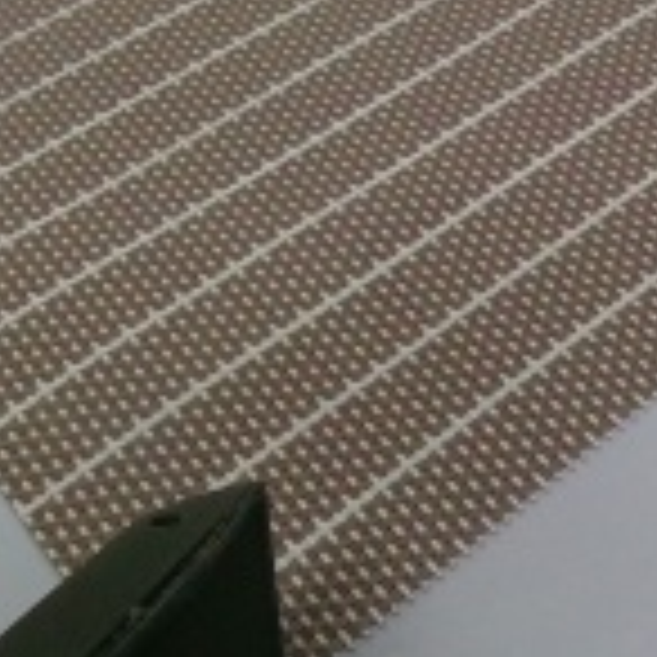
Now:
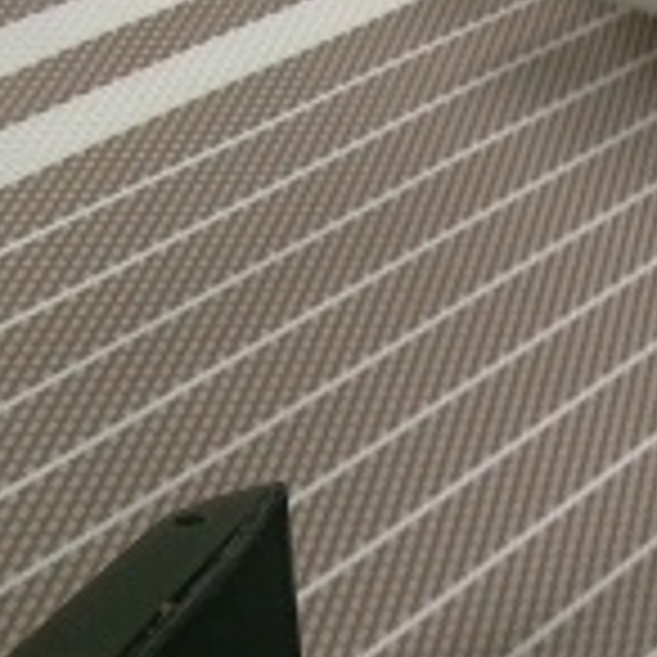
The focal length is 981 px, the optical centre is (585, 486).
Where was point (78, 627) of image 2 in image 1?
on the gripper
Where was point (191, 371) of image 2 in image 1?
[148, 16]
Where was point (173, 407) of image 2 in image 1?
[131, 45]
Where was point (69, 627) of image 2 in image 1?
on the gripper
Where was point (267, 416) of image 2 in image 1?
[221, 44]
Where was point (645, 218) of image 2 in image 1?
out of view
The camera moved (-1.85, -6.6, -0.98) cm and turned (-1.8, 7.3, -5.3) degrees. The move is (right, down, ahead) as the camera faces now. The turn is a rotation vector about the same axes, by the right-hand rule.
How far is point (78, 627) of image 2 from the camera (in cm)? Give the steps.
Match in image 1: it moves with the camera, so can't triangulate
Depth ≈ 6.9 cm
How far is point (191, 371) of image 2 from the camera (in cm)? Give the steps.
Match in image 1: (148, 16)
Lens distortion: small
Without the rotation = (148, 16) rotated by (1.8, -7.3, 5.3) degrees = (31, -104)
Parallax in y = -104 - 371 = -475 px
Pixels from centre = -104 - 486 = -590 px
Depth = (focal length · move down - pixels from centre · move ahead) / parallax = (981 · (-6.6) - (-590) · (-0.98)) / (-475) = (-6474.6 - 578.2) / (-475) = -7052.8 / (-475) = 14.8 cm
